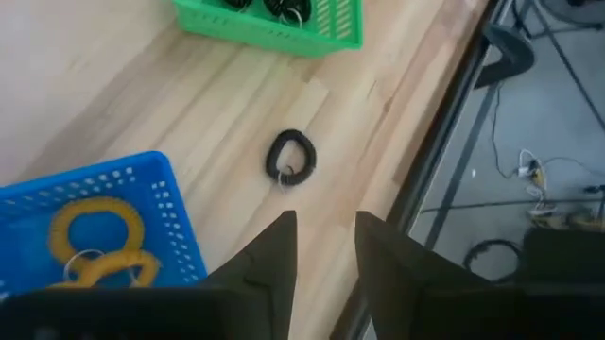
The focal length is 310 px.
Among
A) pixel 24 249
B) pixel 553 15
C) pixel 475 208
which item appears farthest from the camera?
pixel 553 15

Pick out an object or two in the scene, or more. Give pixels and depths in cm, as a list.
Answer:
- orange keychains [90, 247]: 20.3 cm

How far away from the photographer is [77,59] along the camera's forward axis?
0.683 ft

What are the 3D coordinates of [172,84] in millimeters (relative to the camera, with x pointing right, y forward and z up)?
(-99, 237, 68)

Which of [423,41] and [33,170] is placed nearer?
[33,170]

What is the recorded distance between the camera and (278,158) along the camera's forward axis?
0.28 m

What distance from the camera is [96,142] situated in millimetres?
211

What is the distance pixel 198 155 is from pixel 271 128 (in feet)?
0.23

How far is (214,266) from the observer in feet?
0.80

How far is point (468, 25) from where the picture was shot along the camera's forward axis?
1.403 feet

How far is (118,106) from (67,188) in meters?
0.07

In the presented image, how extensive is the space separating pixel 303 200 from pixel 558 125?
292.7 centimetres

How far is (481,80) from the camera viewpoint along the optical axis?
0.43 meters

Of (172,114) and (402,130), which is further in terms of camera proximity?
(402,130)

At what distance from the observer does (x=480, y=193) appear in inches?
71.69

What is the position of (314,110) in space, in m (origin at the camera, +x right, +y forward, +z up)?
(0.014, 0.297, 0.060)

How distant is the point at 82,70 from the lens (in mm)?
209

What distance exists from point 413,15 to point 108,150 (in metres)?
0.36
